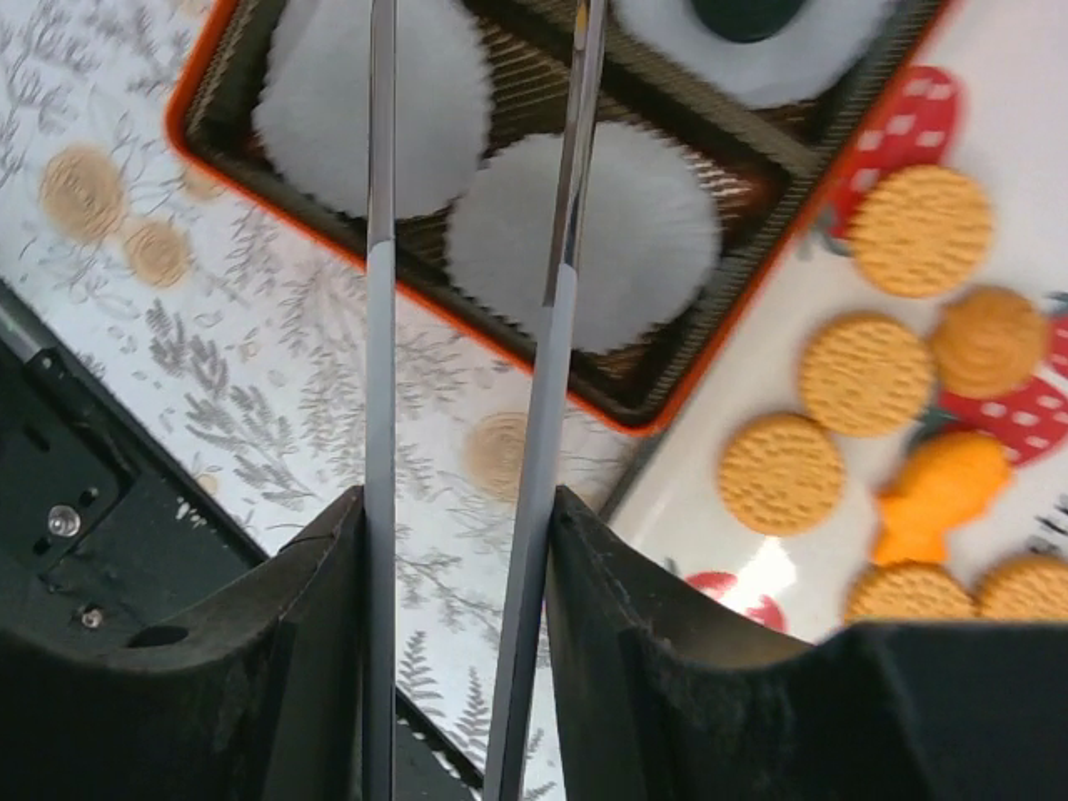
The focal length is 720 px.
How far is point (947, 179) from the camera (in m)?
0.26
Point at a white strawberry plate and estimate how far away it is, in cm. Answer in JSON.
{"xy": [1053, 129], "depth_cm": 26.1}
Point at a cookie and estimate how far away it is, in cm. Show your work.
Position in the image: (866, 366)
Opposite edges: (800, 374), (931, 374)
Apparent span = 931 - 800 = 131 px
Real span ≈ 4.8 cm
Distance from the camera = focal length · real span / apparent span = 720 · 4.8 / 131 = 26.4 cm
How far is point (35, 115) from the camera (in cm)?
30.3
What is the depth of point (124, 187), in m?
0.30
